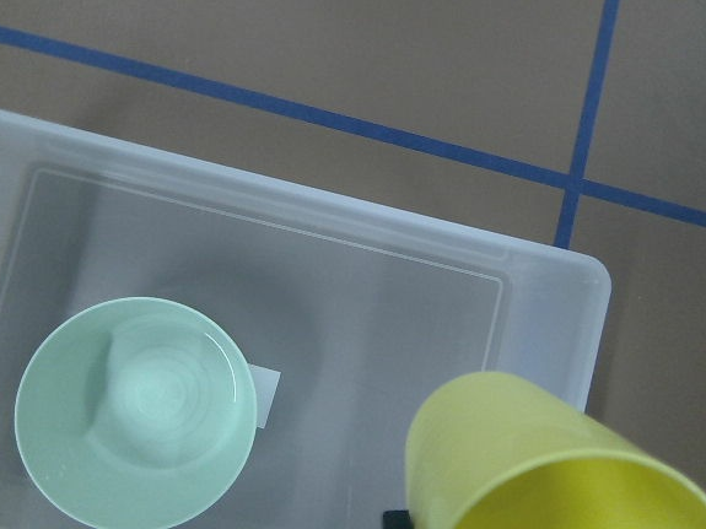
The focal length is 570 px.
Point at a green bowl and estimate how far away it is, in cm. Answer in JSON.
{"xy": [136, 397], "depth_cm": 33.6}
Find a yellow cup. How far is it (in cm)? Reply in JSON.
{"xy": [502, 455], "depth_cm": 15.0}
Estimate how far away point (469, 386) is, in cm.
19.4
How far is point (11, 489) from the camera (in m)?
0.328
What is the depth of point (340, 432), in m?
0.349
